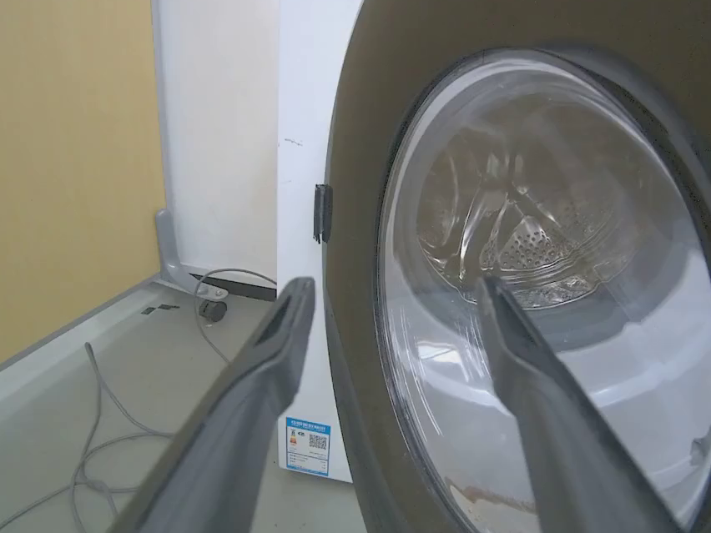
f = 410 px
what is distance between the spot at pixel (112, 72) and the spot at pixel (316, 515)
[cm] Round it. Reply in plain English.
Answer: A string stretched from the spot at pixel (112, 72) to the spot at pixel (316, 515) would measure 95 cm.
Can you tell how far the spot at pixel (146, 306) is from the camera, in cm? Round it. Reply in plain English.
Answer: The spot at pixel (146, 306) sits 116 cm from the camera.
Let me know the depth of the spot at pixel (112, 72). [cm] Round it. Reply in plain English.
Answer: In this image, the depth of the spot at pixel (112, 72) is roughly 90 cm.
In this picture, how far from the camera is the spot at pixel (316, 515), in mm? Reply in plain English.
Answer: The spot at pixel (316, 515) sits 623 mm from the camera.
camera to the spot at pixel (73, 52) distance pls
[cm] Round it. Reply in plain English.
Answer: Relative to the camera, the spot at pixel (73, 52) sits at a depth of 81 cm.
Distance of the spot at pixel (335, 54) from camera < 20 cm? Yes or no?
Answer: no
